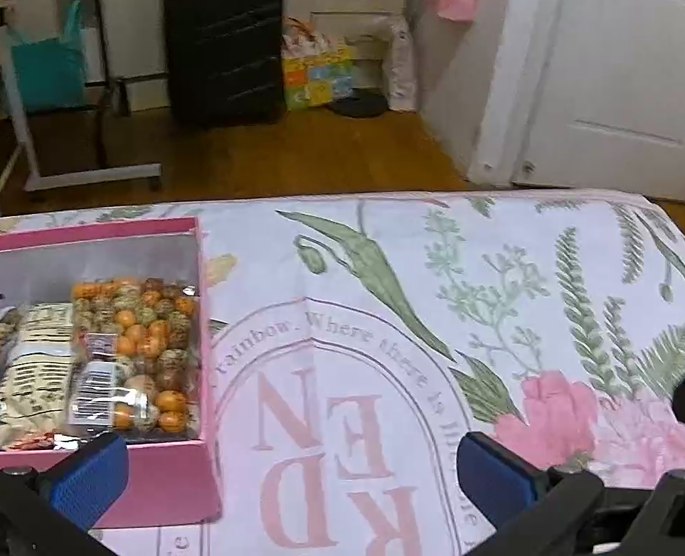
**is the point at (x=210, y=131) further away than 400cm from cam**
No

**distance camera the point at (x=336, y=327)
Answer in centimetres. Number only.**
47.4

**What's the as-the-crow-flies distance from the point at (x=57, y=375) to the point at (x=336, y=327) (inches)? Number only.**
9.6

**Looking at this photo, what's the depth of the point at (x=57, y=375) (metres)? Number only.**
0.332

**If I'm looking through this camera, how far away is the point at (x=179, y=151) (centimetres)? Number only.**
153.7

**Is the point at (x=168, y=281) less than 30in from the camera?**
Yes

